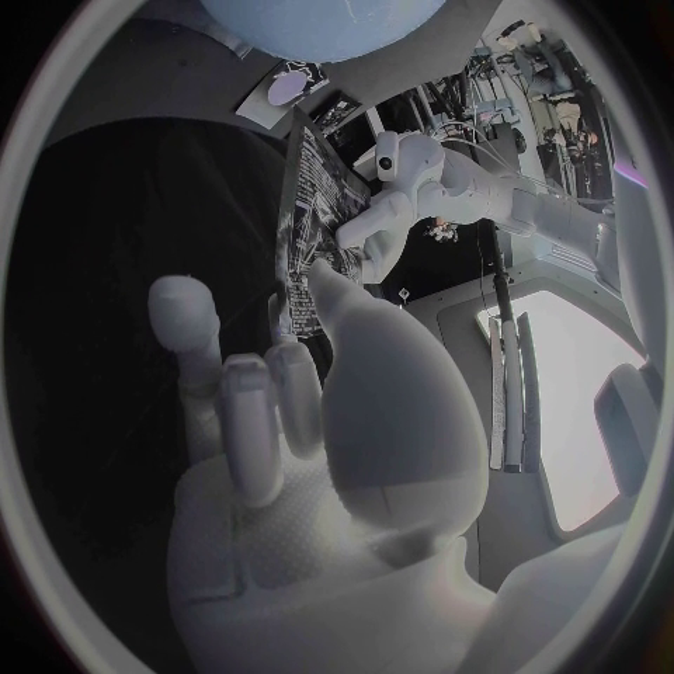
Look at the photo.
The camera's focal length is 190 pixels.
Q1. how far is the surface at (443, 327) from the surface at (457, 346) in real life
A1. 35.2 cm

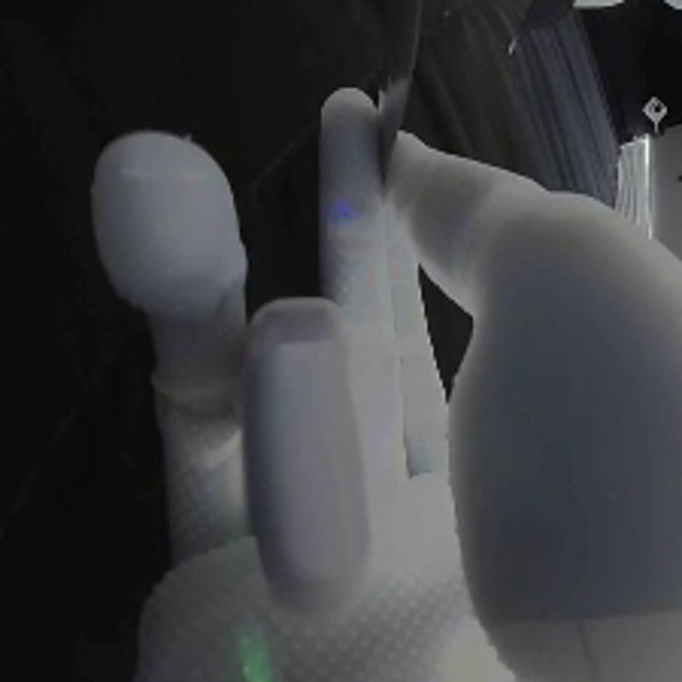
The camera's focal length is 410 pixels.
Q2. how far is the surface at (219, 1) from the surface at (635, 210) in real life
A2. 220.3 cm

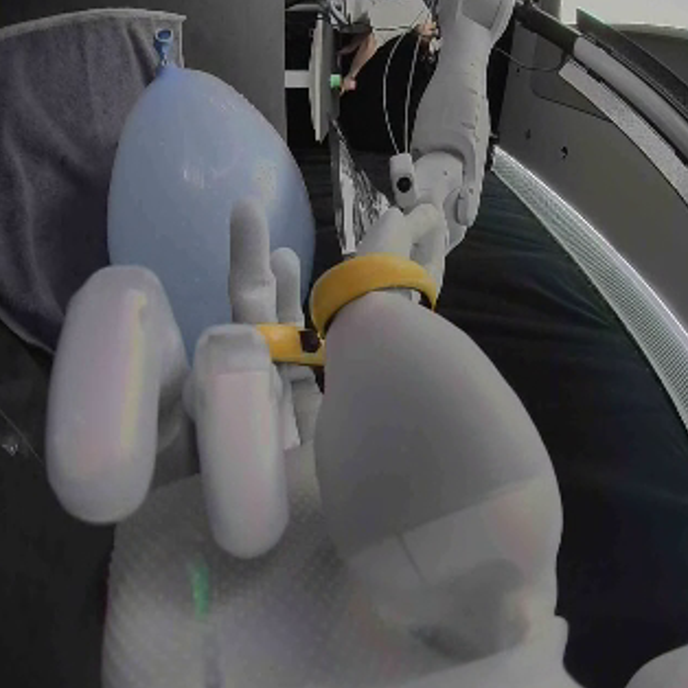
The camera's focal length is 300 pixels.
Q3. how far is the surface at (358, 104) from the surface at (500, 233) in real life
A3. 168.2 cm

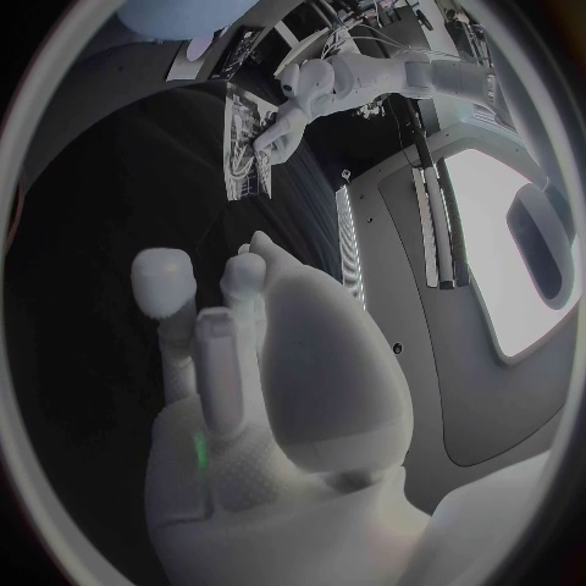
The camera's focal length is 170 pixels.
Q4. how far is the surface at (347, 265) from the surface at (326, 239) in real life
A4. 38.0 cm

